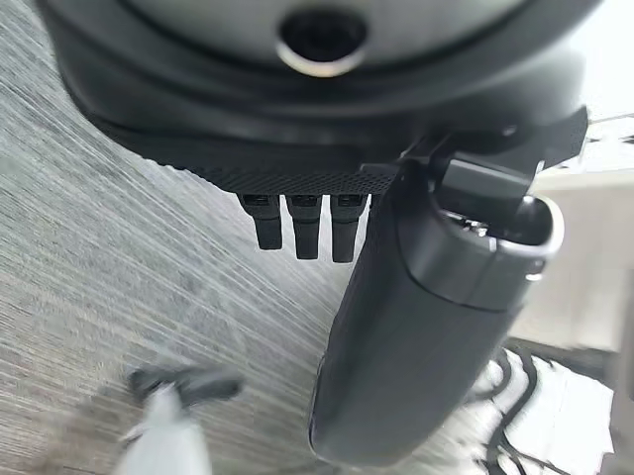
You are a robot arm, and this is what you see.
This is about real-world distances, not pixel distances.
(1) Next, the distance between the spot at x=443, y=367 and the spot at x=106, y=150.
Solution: 583 mm
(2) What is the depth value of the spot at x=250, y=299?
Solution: 670 mm
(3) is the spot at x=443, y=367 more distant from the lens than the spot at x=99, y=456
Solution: no
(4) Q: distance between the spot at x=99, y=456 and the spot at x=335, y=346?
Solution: 657 mm
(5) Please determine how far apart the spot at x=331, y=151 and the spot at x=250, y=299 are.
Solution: 649 mm
